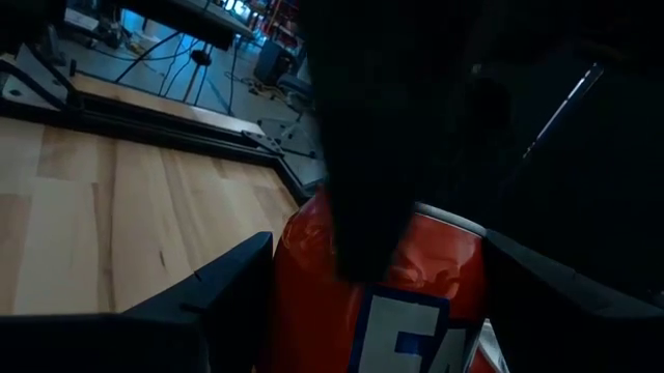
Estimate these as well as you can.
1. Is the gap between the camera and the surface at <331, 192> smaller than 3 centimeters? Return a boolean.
false
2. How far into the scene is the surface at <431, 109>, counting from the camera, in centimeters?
about 6.0 centimeters
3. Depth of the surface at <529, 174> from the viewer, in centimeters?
about 118.9 centimeters
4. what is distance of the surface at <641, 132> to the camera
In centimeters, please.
about 98.6 centimeters
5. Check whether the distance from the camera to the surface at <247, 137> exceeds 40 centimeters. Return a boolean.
true
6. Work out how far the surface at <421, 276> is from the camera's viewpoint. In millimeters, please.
about 81 millimeters
